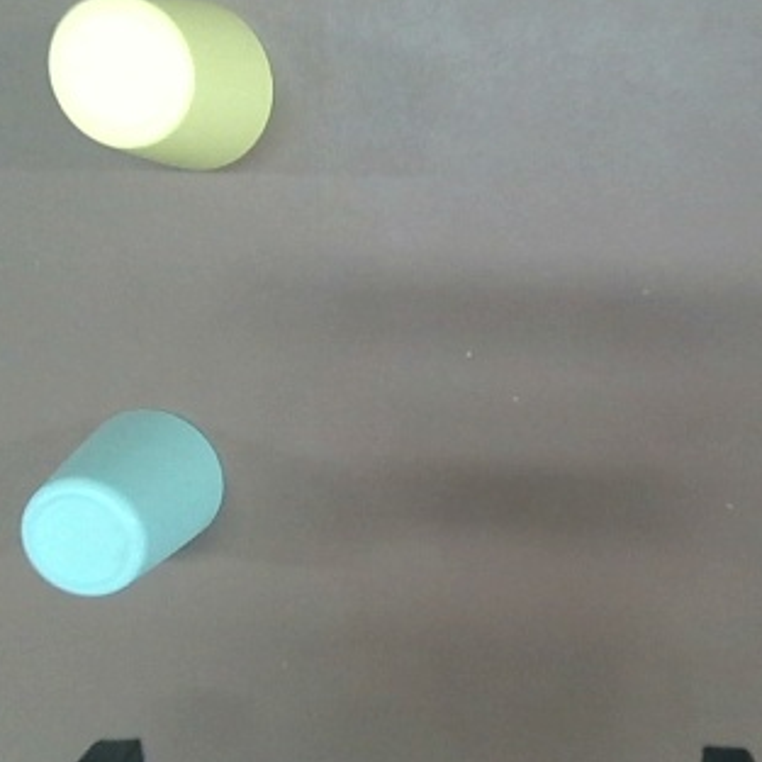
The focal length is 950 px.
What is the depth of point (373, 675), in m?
0.518
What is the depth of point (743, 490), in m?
0.481
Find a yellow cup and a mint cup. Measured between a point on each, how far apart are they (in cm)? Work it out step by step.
Yellow cup: at (161, 79), depth ≈ 35.4 cm
Mint cup: at (139, 488), depth ≈ 42.2 cm
Gap in the image plane ≈ 16.3 cm
Depth gap = 42.2 - 35.4 = 6.8 cm
Total distance = √(gap in the image plane² + depth gap²) = √(16.3² + 6.8²) = 17.7 cm
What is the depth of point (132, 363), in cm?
47.4
